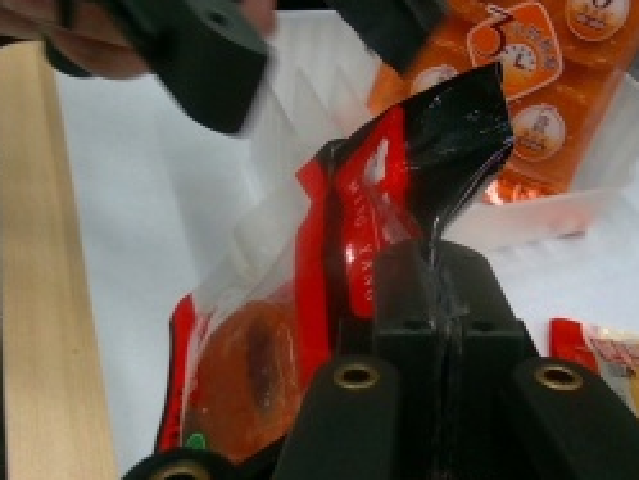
- Pixel (494,417) closer than pixel (604,24)?
- Yes
- How far from the camera would you say pixel (599,32) is?
- 32.4 cm
- How far is pixel (44,232) from pixel (604,24)?
- 35.1 cm
- How far apart are pixel (494,417) and pixel (50,106) in real space, point to point?
- 42.9 cm
- Give the depth of pixel (296,370) relative to the camera.
- 10.9 cm
- Length of the straight line joining pixel (599,32) and pixel (296,370)?
- 31.3 cm
- From this vantage point, how far off is pixel (50,106)?
- 42.6 cm
- Is pixel (44,232) less than 20 cm from the camera?
- No
